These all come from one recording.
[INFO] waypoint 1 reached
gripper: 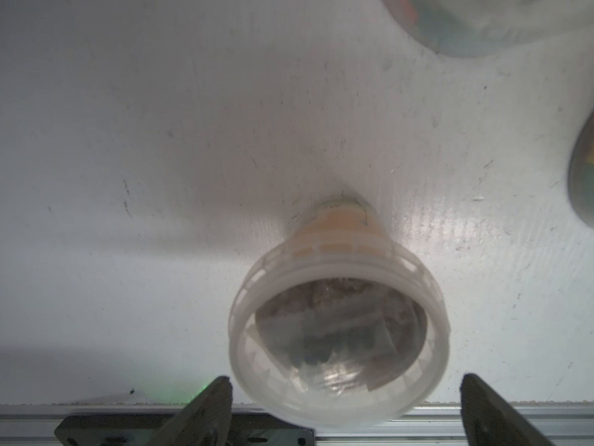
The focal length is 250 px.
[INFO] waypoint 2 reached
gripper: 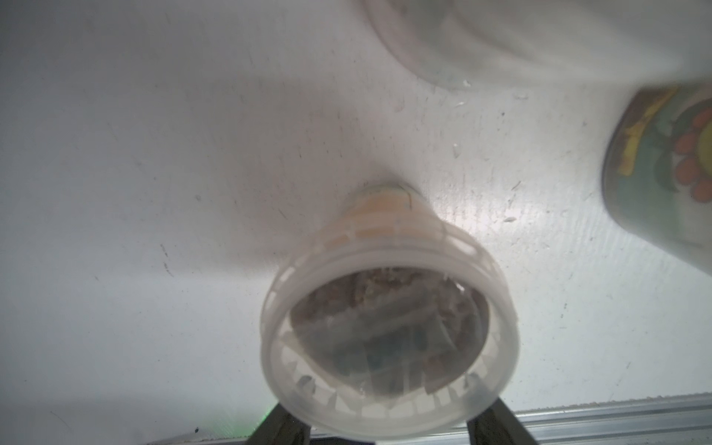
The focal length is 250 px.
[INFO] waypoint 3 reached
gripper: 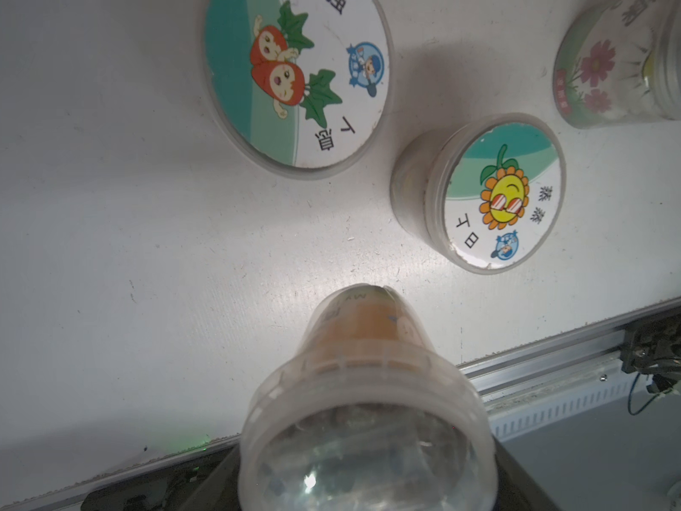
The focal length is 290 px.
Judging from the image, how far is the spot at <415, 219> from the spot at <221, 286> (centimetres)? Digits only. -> 15.8
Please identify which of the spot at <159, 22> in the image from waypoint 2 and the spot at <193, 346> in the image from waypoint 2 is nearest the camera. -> spot at <159, 22> in the image from waypoint 2
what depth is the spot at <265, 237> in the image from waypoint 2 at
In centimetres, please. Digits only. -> 12.1
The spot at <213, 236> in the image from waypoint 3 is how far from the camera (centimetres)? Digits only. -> 22.0
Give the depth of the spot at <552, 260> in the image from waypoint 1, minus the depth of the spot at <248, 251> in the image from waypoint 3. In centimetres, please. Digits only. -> -11.1
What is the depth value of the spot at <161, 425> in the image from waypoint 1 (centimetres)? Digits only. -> 19.7
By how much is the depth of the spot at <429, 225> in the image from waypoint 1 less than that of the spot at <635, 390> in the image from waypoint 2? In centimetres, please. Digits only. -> 7.0
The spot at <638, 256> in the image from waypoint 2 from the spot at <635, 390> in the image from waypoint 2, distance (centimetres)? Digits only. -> 12.9
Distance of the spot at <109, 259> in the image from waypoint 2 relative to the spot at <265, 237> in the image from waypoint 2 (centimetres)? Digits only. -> 8.0
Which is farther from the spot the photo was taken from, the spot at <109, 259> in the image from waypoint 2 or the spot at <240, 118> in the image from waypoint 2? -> spot at <109, 259> in the image from waypoint 2
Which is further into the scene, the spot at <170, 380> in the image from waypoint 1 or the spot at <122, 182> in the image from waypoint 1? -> spot at <170, 380> in the image from waypoint 1
